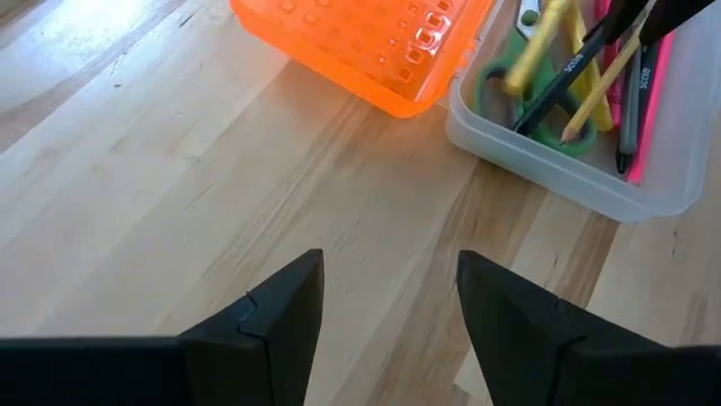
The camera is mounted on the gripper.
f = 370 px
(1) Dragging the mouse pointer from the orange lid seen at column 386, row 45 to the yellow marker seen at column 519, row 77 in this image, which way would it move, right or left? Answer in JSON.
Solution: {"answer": "right"}
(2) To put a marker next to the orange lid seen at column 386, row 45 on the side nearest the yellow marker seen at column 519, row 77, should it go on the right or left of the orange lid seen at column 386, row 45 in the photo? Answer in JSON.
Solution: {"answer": "right"}
